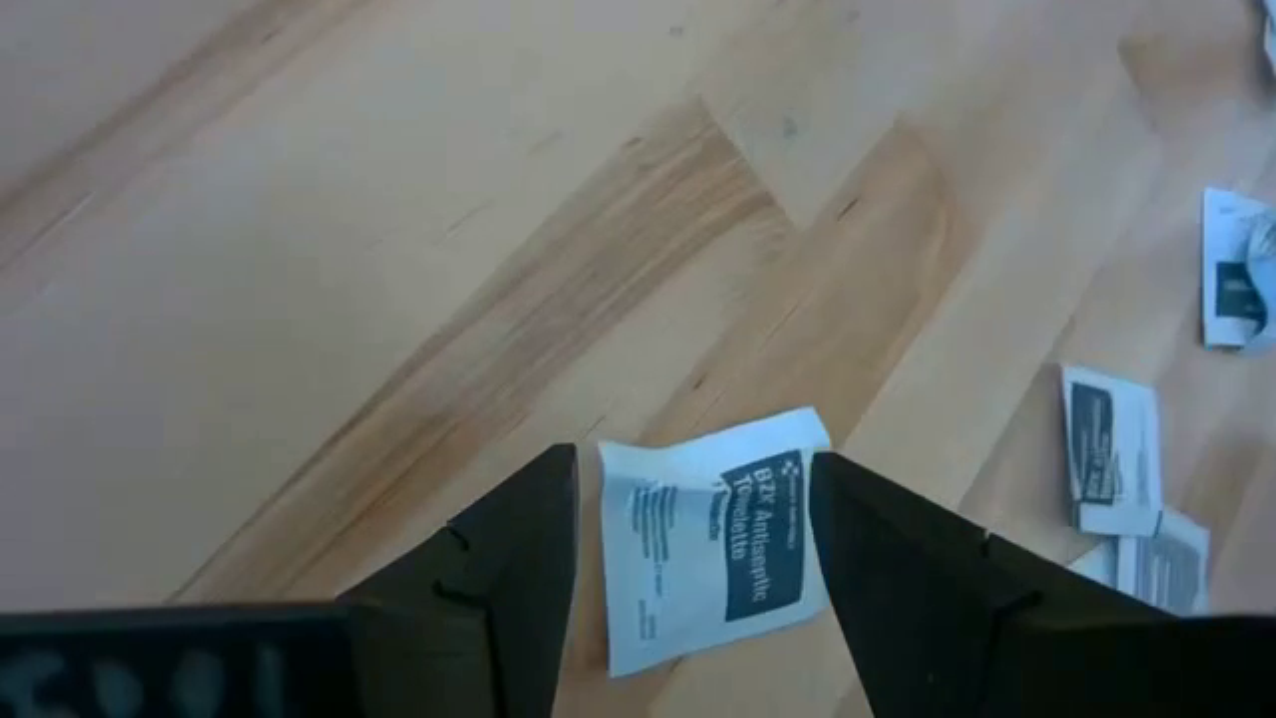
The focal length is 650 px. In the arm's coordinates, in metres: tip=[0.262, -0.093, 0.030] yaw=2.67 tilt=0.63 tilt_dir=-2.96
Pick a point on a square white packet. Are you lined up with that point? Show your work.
Square white packet: at (712, 537)
Where the gripper would land if lowered vertically: (629, 460)
Offset right in the image ≈ 0.019 m
Offset up in the image ≈ -0.017 m
Image right, in the arm's axes = (cos(yaw), sin(yaw)) = (cos(2.67), sin(2.67)) = (-0.891, 0.454)
Image up, in the arm's axes = (-sin(yaw), cos(yaw)) = (-0.454, -0.891)
Move = offset right * image right + offset up * image up = 0.019 * (-0.891, 0.454) + (-0.017) * (-0.454, -0.891) = (-0.009, 0.024) m
Target = tip + move = (0.262, -0.093) + (-0.009, 0.024) = (0.253, -0.069) m
Length of the move = sqrt((-0.009)^2 + 0.024^2) = 0.026 m
Lined up (within 0.02 m)? 0.026 >= 0.02, so no
